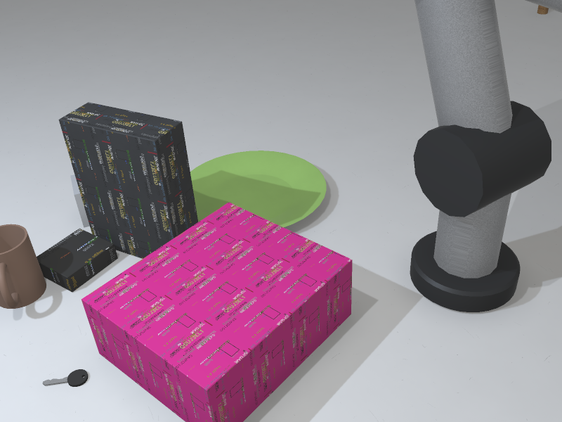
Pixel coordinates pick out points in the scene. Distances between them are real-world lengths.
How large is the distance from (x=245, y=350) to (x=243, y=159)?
52.1 cm

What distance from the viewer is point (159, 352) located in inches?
24.11

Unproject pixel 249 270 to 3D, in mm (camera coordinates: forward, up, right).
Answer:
(709, -70, -38)

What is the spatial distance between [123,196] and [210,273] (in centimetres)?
19.9

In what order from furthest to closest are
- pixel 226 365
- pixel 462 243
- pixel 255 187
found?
pixel 255 187
pixel 462 243
pixel 226 365

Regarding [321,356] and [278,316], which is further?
[321,356]

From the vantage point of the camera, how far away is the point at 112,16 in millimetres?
1861

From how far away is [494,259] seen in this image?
2.483 feet

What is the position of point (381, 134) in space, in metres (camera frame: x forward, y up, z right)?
(1.155, 0.146, 0.193)

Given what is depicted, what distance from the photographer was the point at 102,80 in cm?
144.6

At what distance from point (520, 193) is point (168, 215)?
1.847ft

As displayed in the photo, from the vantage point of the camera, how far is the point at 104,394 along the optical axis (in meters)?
0.687

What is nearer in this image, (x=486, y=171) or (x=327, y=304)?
(x=486, y=171)

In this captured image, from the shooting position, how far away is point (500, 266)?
30.64 inches

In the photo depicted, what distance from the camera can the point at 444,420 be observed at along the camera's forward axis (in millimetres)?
636

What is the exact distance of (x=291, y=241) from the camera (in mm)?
750

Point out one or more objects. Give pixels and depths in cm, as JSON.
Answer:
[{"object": "plate", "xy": [259, 186], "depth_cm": 102.1}, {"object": "key", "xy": [71, 379], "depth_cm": 70.3}]
